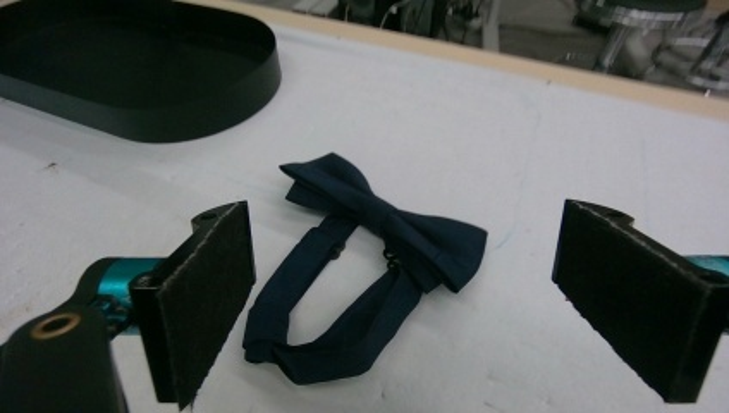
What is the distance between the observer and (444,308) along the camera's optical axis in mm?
183

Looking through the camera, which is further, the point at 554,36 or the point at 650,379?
the point at 554,36

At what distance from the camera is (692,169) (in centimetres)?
24.6

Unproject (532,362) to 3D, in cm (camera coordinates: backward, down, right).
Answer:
(-16.7, 6.9, 7.6)

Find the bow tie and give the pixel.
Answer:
[384,229]

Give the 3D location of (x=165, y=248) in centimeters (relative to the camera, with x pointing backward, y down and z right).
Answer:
(-20.7, 2.3, -11.0)

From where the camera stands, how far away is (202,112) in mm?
254

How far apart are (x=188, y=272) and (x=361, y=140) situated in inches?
8.29

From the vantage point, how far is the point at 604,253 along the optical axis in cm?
8.1

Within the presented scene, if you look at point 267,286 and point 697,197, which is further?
point 697,197

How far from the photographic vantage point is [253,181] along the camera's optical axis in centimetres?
24.0

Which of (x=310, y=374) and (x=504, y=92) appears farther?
(x=504, y=92)

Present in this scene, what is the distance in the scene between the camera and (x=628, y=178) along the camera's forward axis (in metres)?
0.243

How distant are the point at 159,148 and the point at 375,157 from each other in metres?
0.153

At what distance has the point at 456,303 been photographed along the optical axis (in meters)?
0.185

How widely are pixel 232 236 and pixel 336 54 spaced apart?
30.4 centimetres

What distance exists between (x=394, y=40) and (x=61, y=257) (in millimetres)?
349

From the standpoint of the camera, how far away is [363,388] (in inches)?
6.28
